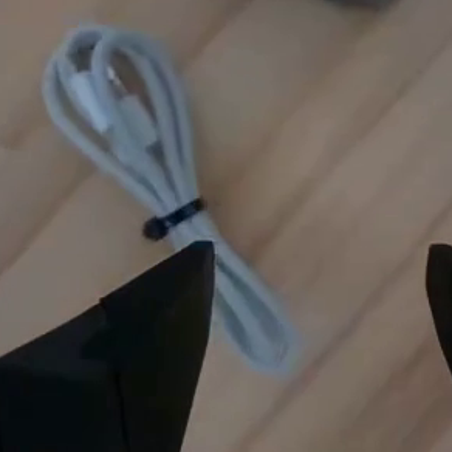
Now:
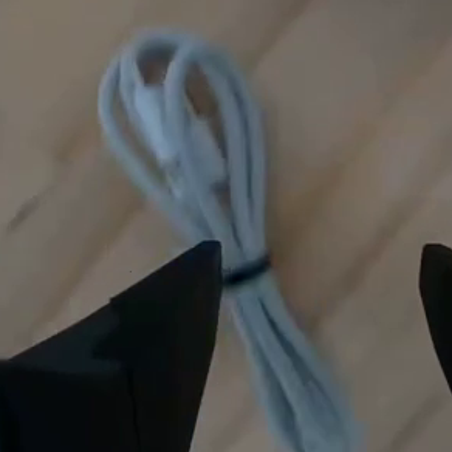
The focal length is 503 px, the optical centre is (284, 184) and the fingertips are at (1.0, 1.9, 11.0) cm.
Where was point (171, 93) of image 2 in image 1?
[98, 71]
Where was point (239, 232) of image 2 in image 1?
[173, 182]
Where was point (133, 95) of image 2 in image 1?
[70, 78]
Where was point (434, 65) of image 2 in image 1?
[329, 79]
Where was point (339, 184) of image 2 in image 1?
[258, 162]
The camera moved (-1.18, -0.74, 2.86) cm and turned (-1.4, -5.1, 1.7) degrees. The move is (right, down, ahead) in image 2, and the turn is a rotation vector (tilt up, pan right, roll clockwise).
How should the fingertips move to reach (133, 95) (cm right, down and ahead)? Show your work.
In image 1: (70, 78)
Lens distortion: too large to triangulate
Estimated depth ≈ 12.2 cm
Right of the camera = (x − centre x) × depth ÷ focal length = (133 − 284) × 12.2 ÷ 503 = -3.7 cm
Down from the camera = (y − centre y) × depth ÷ focal length = (95 − 184) × 12.2 ÷ 503 = -2.2 cm
Offset = (right, down, depth) − fingertips = (-3.7, -2.2, 12.2) − (1.0, 1.9, 11.0) = (-4.7, -4.1, 1.2) cm
If I closed now, would that point be between the fingertips? no
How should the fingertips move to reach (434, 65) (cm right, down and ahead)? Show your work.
In image 1: (329, 79)
Lens distortion: small
Without the rotation = (329, 79) rotated by (1.4, 5.1, -1.7) degrees = (372, 63)
Parallax in x = 372 − 434 = -62 px
Pixels from centre = 372 − 284 = 88 px
Depth = (focal length × move right − pixels from centre × move ahead) ÷ parallax = (503 × (-1.18) − 88 × 2.86) ÷ (-62) = (-593.54 − 251.68) ÷ (-62) = -845.22 ÷ (-62) = 13.6 cm
Right of the camera = (x − centre x) × depth ÷ focal length = (434 − 284) × 13.6 ÷ 503 = 4.1 cm
Down from the camera = (y − centre y) × depth ÷ focal length = (65 − 184) × 13.6 ÷ 503 = -3.2 cm
Offset = (right, down, depth) − fingertips = (4.1, -3.2, 13.6) − (1.0, 1.9, 11.0) = (3.1, -5.1, 2.6) cm
If I closed now, would that point be between the fingertips? no
